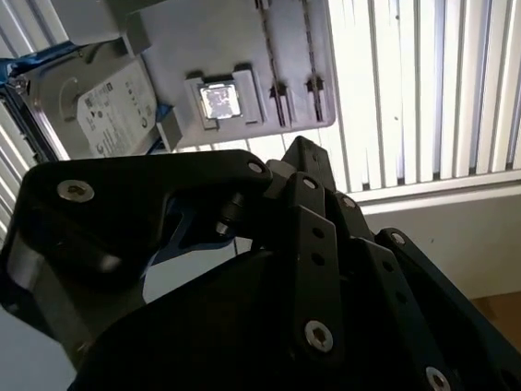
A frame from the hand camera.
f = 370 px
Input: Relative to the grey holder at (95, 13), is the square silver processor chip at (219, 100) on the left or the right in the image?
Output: Right
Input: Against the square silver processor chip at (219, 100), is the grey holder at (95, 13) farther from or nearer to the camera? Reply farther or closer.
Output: Closer
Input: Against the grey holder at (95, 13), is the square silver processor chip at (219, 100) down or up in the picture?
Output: Down
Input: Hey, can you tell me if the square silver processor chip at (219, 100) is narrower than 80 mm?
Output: Yes
